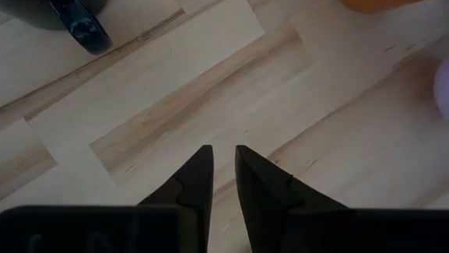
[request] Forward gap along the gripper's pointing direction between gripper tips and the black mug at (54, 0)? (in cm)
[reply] 4.9 cm
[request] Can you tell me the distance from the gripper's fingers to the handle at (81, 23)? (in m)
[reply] 0.110 m
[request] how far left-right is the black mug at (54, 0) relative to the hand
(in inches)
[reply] 3.5 in left
